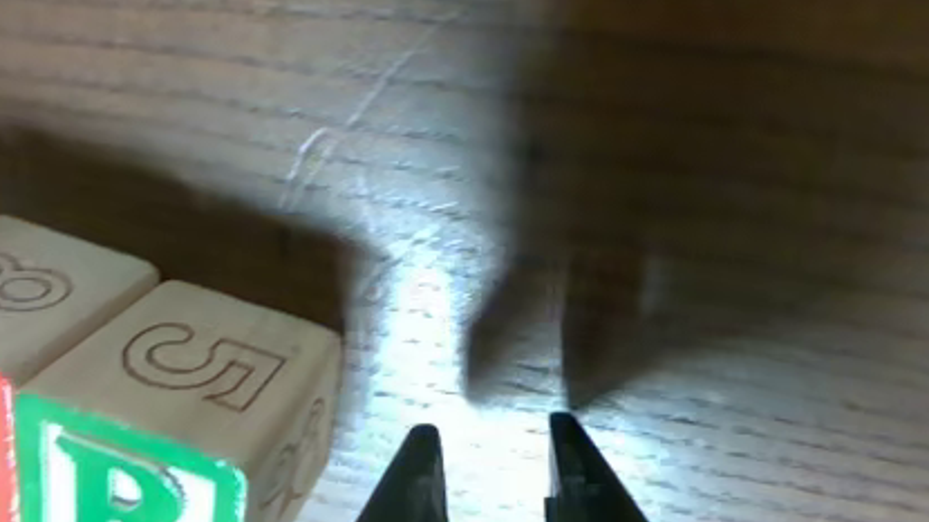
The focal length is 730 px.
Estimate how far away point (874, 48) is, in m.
0.079
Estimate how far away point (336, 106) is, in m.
0.095
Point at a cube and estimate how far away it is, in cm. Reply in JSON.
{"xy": [175, 417], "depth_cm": 8.3}
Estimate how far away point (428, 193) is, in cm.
9.6
